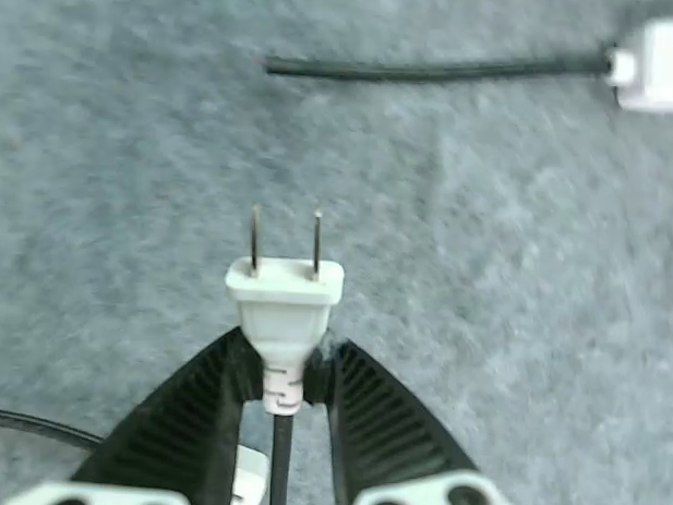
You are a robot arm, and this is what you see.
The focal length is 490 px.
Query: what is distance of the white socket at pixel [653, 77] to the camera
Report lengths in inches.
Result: about 7.5 in
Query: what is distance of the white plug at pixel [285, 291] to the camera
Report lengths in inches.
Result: about 4.0 in
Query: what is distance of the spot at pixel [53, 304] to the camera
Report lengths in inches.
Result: about 7.5 in
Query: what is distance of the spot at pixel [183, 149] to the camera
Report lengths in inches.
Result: about 7.7 in
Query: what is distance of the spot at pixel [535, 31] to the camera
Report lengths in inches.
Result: about 8.1 in
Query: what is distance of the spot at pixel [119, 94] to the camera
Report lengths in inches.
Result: about 7.6 in
